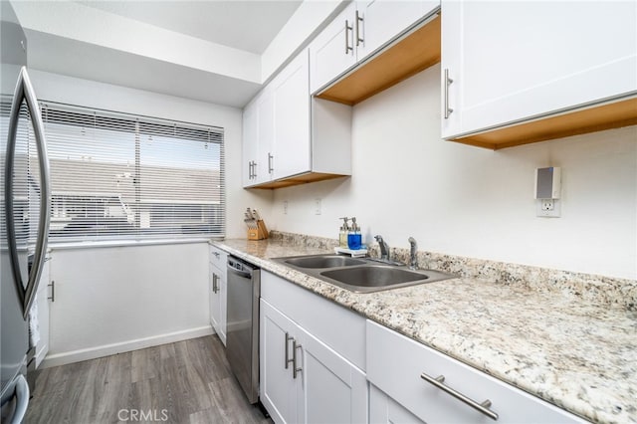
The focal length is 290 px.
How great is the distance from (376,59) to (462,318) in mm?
1179

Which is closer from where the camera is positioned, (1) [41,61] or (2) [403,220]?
(2) [403,220]

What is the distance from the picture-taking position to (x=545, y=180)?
1.01 metres

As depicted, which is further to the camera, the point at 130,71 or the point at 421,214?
the point at 130,71

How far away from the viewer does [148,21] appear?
2.05 meters

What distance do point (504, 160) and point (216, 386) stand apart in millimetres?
2128

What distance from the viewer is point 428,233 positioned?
145 cm

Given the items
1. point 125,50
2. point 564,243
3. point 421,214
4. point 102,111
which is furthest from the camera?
point 102,111

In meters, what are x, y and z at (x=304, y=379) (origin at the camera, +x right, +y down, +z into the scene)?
(-0.06, 0.70, 1.22)

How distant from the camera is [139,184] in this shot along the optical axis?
8.60 feet

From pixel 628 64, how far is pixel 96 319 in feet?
10.8

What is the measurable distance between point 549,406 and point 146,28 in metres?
2.76

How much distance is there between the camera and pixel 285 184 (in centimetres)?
273

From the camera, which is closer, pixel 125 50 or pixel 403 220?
pixel 403 220

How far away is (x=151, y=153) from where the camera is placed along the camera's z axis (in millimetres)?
2684

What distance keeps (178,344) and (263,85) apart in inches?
94.4

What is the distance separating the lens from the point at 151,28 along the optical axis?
208 centimetres

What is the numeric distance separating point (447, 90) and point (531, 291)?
759 mm

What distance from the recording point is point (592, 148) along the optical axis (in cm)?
92

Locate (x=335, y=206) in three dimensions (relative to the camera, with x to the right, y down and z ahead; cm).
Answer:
(13, -4, 213)

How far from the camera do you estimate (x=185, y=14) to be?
6.49 ft

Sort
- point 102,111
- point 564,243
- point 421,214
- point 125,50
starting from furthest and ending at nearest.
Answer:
point 102,111 → point 125,50 → point 421,214 → point 564,243

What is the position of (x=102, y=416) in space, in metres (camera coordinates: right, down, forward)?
(-1.24, 1.18, 1.68)
